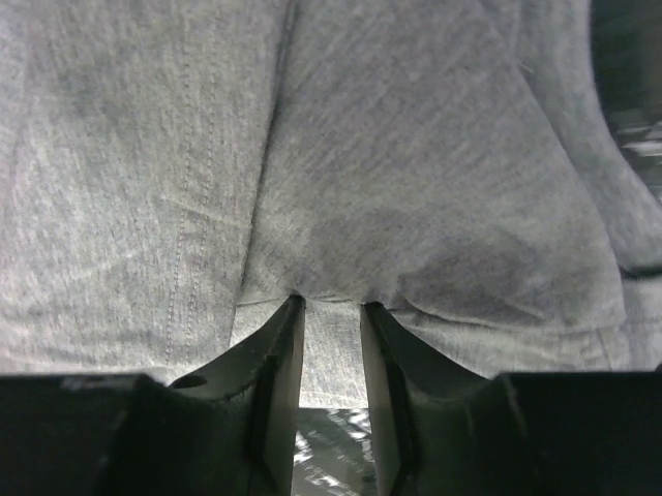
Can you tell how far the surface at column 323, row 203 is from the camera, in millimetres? Roughly 129 millimetres
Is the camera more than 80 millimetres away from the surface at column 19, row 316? Yes
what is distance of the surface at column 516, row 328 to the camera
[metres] Roughly 0.15 metres
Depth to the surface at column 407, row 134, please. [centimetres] Roughly 12 centimetres
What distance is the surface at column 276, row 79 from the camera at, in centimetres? Roughly 11 centimetres
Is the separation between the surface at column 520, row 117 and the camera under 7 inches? Yes
